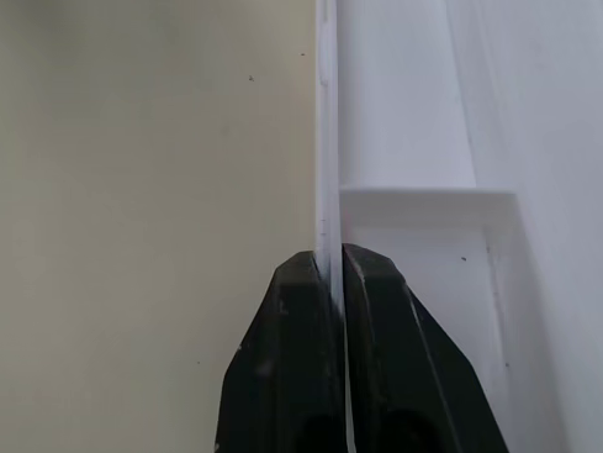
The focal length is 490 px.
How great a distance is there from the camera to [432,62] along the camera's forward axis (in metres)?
0.139

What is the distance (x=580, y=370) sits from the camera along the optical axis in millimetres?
105

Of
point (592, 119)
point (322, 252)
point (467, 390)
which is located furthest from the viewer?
point (592, 119)

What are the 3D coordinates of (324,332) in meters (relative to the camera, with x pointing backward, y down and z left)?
(-0.069, 0.015, -0.003)

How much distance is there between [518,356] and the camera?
10.7cm

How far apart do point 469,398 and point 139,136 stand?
0.325 ft

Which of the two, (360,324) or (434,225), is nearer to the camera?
(360,324)

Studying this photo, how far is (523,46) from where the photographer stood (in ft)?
0.464

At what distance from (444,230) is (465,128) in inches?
1.23

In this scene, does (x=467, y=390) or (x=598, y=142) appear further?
(x=598, y=142)

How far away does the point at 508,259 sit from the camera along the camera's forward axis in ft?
0.379

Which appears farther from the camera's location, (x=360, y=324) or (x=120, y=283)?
(x=120, y=283)

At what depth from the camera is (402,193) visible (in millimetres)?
119

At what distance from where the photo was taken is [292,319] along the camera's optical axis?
7.0 centimetres

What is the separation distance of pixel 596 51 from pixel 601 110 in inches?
0.82

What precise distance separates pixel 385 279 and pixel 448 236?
0.151ft

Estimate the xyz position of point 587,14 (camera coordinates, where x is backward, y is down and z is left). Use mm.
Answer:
(-145, -63, -85)

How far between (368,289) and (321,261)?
1.9 cm

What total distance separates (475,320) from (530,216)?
3.0 centimetres

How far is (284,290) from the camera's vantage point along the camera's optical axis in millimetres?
75

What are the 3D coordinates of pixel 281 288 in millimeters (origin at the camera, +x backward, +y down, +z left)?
(-75, 9, 3)

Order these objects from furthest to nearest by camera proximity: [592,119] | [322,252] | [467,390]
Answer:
[592,119], [322,252], [467,390]

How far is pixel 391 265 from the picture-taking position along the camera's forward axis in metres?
0.081
